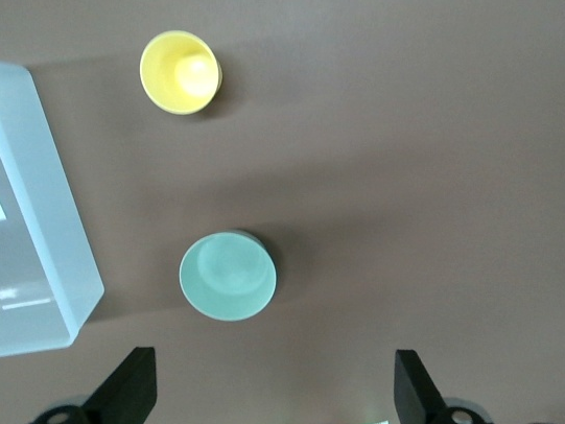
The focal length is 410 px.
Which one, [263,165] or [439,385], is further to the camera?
[439,385]

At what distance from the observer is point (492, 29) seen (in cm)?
44.3

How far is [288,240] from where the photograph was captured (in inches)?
21.23

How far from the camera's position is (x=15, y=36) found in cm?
46.2

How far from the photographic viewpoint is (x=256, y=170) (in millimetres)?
508

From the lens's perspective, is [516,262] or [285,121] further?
[516,262]

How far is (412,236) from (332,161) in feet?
0.486

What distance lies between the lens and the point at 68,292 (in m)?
0.474

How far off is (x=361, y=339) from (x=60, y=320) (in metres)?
0.406

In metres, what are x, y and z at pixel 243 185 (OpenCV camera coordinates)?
(-0.048, -0.034, 0.515)

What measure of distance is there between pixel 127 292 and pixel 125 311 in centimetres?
3.1

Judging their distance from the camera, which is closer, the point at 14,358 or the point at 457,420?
the point at 457,420

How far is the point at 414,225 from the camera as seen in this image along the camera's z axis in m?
0.525

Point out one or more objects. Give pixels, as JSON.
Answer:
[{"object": "empty clear plastic bin", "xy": [61, 219]}]

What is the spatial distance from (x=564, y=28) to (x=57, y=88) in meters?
0.591

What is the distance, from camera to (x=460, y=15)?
1.441 ft

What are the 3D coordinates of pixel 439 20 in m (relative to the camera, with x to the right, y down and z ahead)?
(0.177, -0.217, 0.442)

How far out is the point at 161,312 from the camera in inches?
22.85
